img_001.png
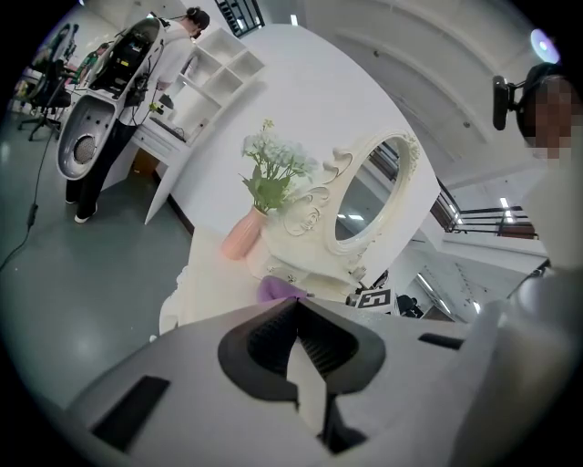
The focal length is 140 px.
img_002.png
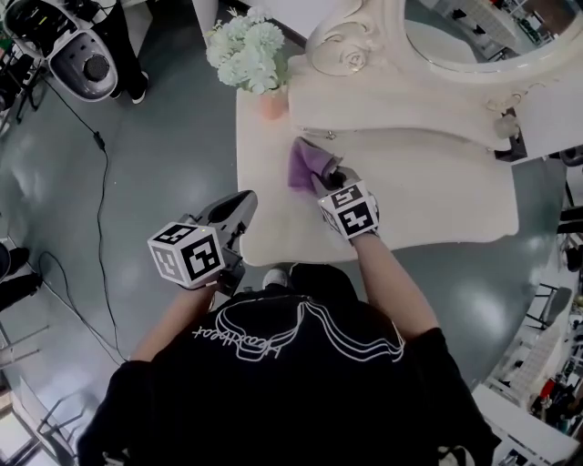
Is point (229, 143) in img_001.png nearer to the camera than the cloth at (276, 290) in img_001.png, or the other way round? The cloth at (276, 290) in img_001.png
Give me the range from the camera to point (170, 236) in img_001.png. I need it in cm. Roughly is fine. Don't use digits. One hundred four centimetres
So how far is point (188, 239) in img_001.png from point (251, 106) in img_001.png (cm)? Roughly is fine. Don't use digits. One hundred fifty-six centimetres
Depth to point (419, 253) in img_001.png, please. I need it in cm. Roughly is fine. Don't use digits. Three hundred twenty-eight centimetres
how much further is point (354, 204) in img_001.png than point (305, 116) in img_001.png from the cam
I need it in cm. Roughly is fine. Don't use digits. Two hundred thirteen centimetres
